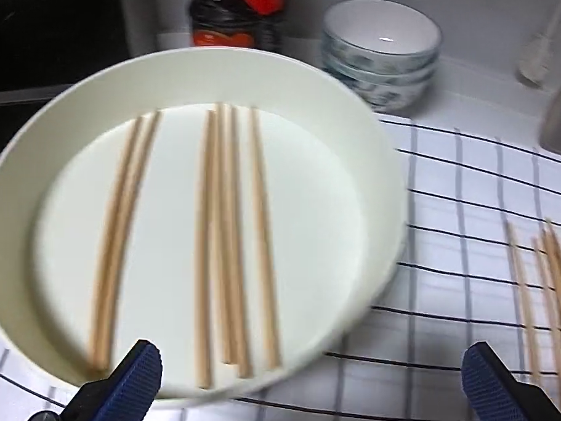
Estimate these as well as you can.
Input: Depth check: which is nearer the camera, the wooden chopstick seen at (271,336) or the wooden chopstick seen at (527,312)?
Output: The wooden chopstick seen at (271,336)
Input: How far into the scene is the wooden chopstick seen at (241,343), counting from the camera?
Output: 21.2 centimeters
